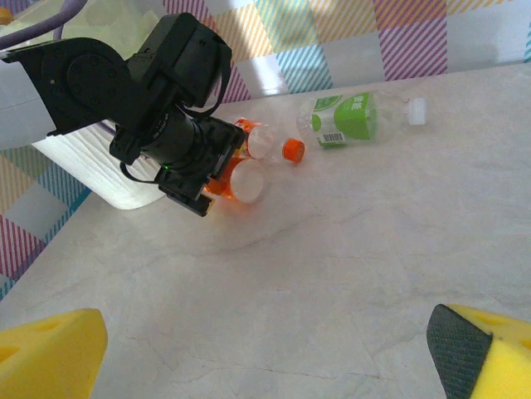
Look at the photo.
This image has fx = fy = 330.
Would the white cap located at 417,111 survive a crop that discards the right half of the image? no
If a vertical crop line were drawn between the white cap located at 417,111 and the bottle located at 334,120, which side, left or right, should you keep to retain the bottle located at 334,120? left
